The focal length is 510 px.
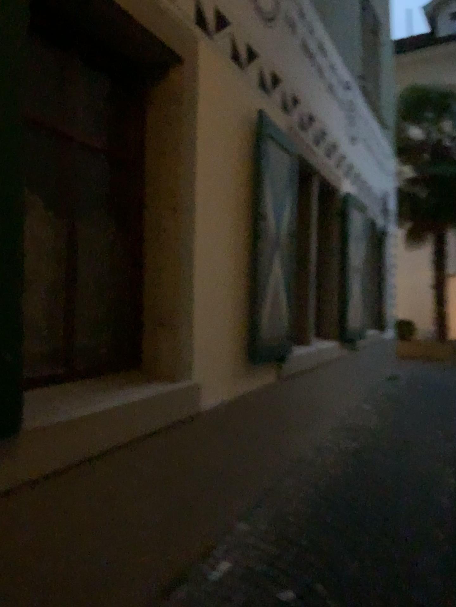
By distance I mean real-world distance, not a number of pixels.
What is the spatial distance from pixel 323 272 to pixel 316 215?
22.3 inches

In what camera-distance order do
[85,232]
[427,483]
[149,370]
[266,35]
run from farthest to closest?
[427,483] → [266,35] → [149,370] → [85,232]

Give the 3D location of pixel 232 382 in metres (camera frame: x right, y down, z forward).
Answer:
(0.03, 0.49, 2.95)

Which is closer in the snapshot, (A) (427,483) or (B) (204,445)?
(B) (204,445)

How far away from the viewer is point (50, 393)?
1.88 metres

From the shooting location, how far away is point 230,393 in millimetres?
2918

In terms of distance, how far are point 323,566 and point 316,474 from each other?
121 cm

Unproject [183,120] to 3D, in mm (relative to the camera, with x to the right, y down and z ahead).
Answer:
(-210, -838, 2441)

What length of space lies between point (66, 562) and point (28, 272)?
38.8 inches

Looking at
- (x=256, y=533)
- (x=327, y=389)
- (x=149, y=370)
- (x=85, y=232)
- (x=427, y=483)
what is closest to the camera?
(x=85, y=232)

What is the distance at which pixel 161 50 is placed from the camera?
2.31m

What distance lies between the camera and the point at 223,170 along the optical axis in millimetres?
2799

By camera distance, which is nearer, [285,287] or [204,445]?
[204,445]

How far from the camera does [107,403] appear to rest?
1.90m

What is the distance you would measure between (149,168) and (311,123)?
223 cm

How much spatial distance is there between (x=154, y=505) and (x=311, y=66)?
146 inches

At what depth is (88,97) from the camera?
2705 millimetres

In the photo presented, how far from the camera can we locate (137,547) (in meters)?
2.06

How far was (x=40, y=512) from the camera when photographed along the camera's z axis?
5.23 feet

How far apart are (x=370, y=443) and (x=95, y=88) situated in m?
3.53

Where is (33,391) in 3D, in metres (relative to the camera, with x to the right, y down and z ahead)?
(-0.70, 0.34, 1.86)

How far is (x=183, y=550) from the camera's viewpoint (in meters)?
2.38

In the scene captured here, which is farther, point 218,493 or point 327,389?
point 327,389
